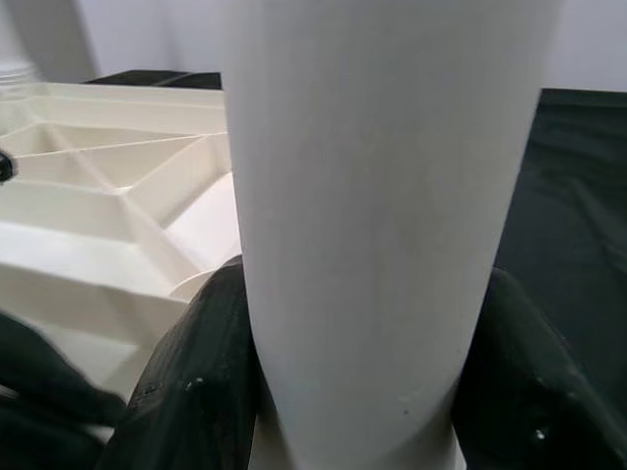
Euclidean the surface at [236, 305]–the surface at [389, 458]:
3.3 cm.
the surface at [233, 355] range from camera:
5.7 cm.
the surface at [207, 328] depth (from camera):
6.2 cm.
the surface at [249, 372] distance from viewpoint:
6.1 cm.
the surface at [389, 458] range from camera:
6.3 cm.
